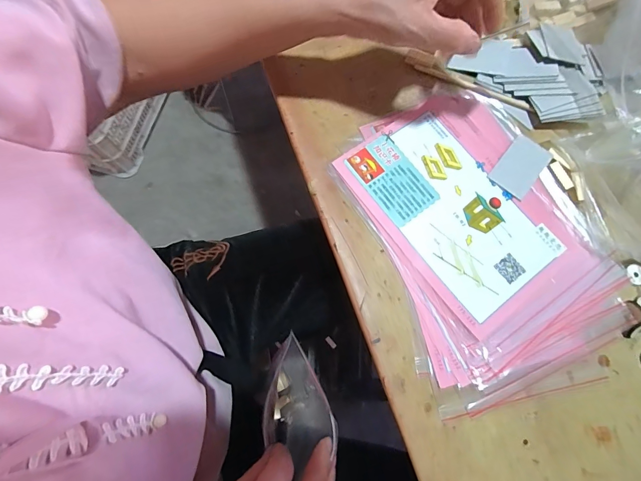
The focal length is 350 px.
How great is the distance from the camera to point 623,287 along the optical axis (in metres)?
0.319

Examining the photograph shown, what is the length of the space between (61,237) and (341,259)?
0.214 m

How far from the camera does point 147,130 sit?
112.3 centimetres

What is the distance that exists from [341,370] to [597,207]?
25.08 inches

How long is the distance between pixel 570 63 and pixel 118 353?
0.495 metres

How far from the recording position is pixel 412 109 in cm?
36.8

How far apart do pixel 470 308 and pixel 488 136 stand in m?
0.179

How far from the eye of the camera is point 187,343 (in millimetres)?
341

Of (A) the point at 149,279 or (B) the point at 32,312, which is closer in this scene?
(B) the point at 32,312

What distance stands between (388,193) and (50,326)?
0.280 meters

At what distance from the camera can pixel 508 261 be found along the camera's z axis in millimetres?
325

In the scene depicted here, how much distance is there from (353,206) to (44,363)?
25.5 cm

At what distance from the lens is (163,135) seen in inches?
45.30

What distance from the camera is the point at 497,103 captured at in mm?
374

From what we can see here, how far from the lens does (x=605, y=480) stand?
289 millimetres

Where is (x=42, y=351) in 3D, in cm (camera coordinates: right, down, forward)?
(-16.3, 6.5, 20.7)

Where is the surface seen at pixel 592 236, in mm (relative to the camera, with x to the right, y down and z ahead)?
(257, -4, 332)

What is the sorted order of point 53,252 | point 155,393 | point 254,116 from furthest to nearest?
point 254,116, point 155,393, point 53,252

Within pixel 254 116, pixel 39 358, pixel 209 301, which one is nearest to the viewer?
pixel 39 358

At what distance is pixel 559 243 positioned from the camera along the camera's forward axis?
0.332 meters

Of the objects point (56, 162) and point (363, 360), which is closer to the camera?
point (56, 162)

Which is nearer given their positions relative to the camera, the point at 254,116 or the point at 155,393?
the point at 155,393

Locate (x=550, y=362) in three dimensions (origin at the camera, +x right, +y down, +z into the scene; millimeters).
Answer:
(198, 105, 302)
